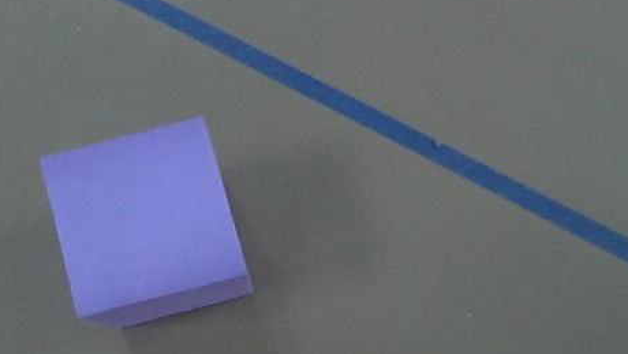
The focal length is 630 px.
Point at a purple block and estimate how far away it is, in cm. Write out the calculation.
Position in the image: (148, 235)
Edge pixels: (62, 247), (227, 205)
Span in the image = √((227 − 62)² + (247 − 205)²) = 170 px
True span ≈ 5.9 cm
Depth = focal length × true span / span in the image = 630 × 5.9 / 170 = 21.9 cm
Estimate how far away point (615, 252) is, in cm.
28.0
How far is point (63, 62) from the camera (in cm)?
29.6
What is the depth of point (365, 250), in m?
0.281
